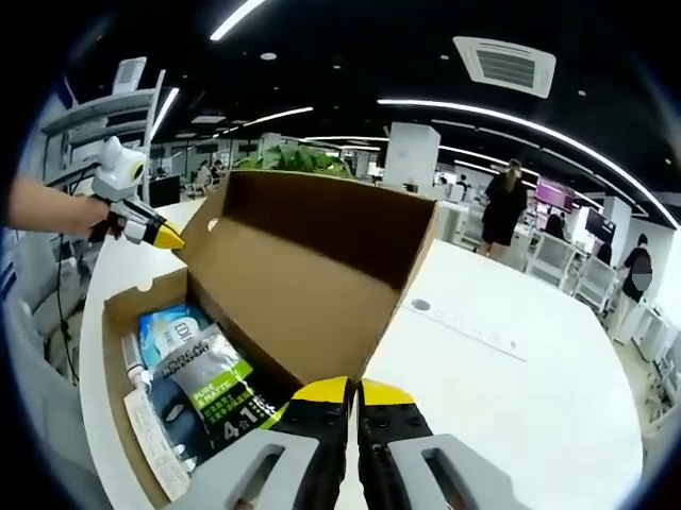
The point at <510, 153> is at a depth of 4.17m.
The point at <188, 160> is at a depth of 4.53m.
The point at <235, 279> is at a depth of 0.23m.
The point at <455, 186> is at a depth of 4.76m.
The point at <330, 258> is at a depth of 0.21m.
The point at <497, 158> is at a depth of 4.52m.
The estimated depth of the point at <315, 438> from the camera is 0.06m.
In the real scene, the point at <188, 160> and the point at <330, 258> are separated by 7.00m, point to point.
